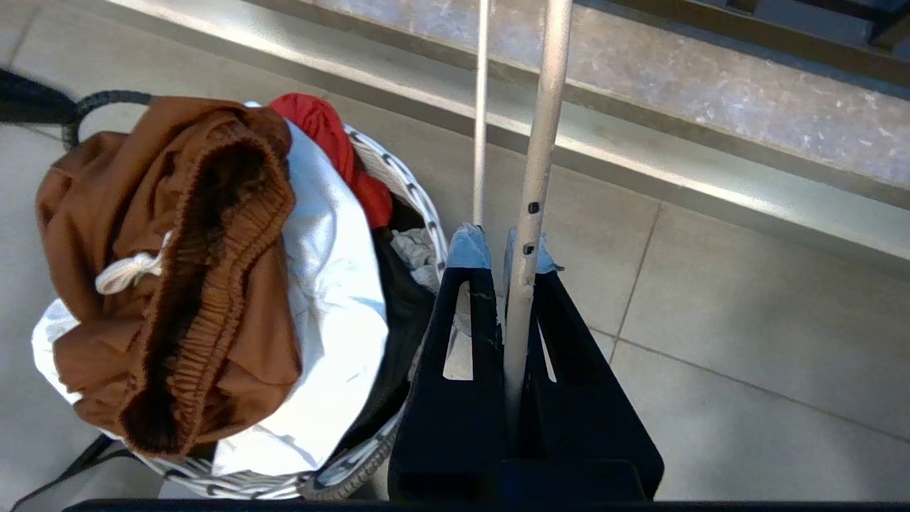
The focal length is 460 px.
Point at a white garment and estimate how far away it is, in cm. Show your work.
Location: (286, 446)
Endpoints: (283, 473), (347, 186)
Size in pixels = √((347 - 283)² + (473 - 186)²) = 294 px
True size ≈ 26.0 cm
Depth = focal length × true size / size in pixels = 460 × 26.0 / 294 = 40.7 cm
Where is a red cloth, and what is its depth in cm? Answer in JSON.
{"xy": [308, 111], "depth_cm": 40.2}
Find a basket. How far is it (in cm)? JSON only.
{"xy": [327, 484], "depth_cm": 37.3}
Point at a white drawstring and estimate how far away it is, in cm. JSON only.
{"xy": [124, 271], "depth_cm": 31.8}
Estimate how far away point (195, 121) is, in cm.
30.7
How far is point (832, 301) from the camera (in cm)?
69.8
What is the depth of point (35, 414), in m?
0.763
